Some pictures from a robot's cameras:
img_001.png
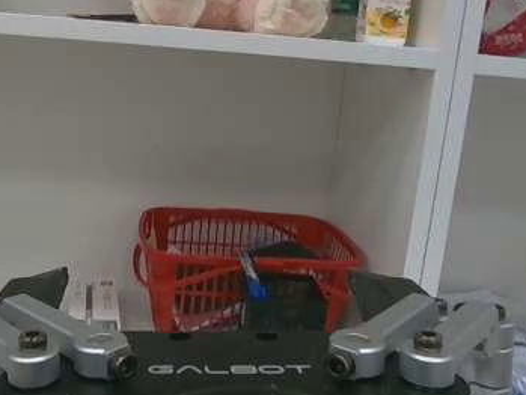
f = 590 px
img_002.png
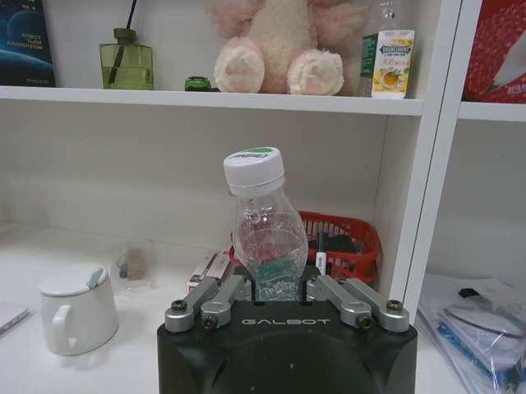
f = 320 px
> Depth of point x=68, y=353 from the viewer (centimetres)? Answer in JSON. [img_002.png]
{"value_cm": 42.1}
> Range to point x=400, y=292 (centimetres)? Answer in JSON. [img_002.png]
{"value_cm": 43.0}
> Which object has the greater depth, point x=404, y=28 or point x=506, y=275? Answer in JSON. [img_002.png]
{"value": "point x=506, y=275"}
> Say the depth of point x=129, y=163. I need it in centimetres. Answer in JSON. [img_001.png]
{"value_cm": 75.1}
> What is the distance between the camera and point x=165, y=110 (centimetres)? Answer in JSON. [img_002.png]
{"value_cm": 67.4}
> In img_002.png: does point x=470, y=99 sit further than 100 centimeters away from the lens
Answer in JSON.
{"value": false}
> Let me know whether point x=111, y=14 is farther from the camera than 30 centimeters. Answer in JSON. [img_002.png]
{"value": true}
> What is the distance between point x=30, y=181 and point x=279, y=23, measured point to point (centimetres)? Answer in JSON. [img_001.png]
{"value_cm": 38.9}
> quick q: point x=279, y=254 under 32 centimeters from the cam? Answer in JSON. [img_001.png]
{"value": false}
